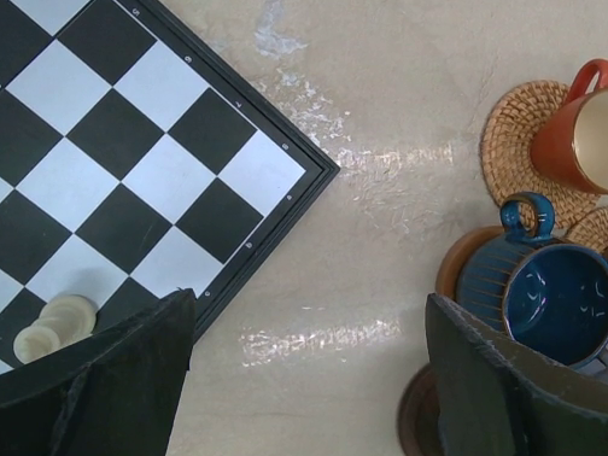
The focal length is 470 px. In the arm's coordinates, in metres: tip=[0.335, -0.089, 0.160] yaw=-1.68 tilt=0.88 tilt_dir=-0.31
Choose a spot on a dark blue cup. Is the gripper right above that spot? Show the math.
Dark blue cup: at (543, 288)
Where the gripper would land: (264, 265)
Gap right in the picture ~ 0.186 m
Gap up in the picture ~ -0.017 m
Picture right, in the arm's axes = (cos(yaw), sin(yaw)) = (cos(-1.68), sin(-1.68)) = (-0.109, -0.994)
Picture up, in the arm's axes = (-sin(yaw), cos(yaw)) = (0.994, -0.109)
Move = gap right * picture right + gap up * picture up = 0.186 * (-0.109, -0.994) + (-0.017) * (0.994, -0.109) = (-0.037, -0.183) m
Goal = tip + move = (0.335, -0.089) + (-0.037, -0.183) = (0.298, -0.272) m
Length of the move = sqrt((-0.037)**2 + (-0.183)**2) = 0.187 m
Lined up (within 0.02 m)? 0.187 >= 0.02, so no
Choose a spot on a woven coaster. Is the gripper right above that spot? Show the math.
Woven coaster: at (522, 111)
Where the gripper would land: (264, 265)
Gap right in the picture ~ 0.177 m
Gap up in the picture ~ 0.106 m
Picture right, in the arm's axes = (cos(yaw), sin(yaw)) = (cos(-1.68), sin(-1.68)) = (-0.109, -0.994)
Picture up, in the arm's axes = (-sin(yaw), cos(yaw)) = (0.994, -0.109)
Move = gap right * picture right + gap up * picture up = 0.177 * (-0.109, -0.994) + 0.106 * (0.994, -0.109) = (0.086, -0.187) m
Goal = tip + move = (0.335, -0.089) + (0.086, -0.187) = (0.421, -0.276) m
Length of the move = sqrt(0.086**2 + (-0.187)**2) = 0.206 m
Lined up (within 0.02 m)? 0.206 >= 0.02, so no
